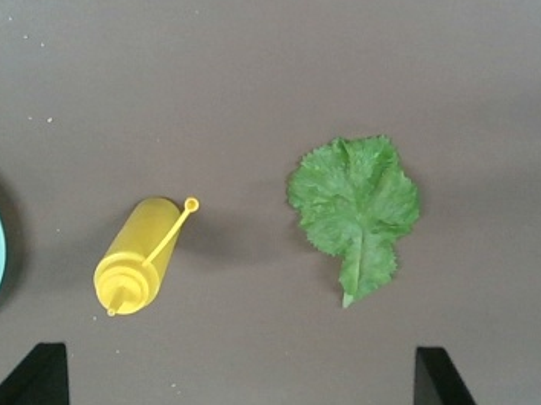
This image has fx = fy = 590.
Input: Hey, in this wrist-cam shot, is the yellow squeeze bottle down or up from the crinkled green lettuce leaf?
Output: Down.
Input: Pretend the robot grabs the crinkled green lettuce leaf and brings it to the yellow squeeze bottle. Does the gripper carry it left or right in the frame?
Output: Left.
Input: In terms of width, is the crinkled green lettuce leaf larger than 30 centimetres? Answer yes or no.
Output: No.
